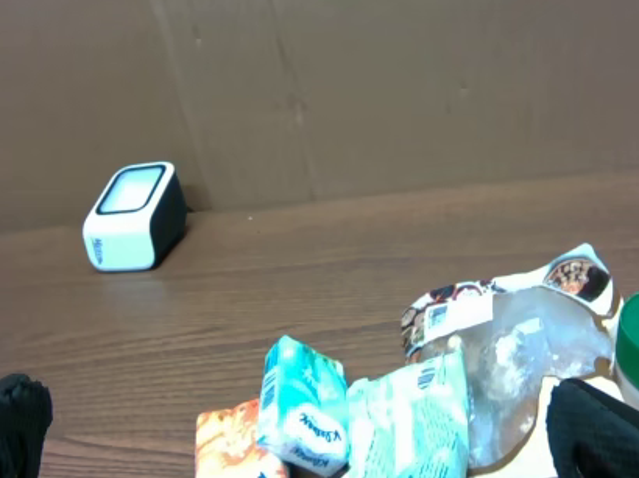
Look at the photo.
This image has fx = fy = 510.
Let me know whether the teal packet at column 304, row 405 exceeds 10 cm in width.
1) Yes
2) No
2
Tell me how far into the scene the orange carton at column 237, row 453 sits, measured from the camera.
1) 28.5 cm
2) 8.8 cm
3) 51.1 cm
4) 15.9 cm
1
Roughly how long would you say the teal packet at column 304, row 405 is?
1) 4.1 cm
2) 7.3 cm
2
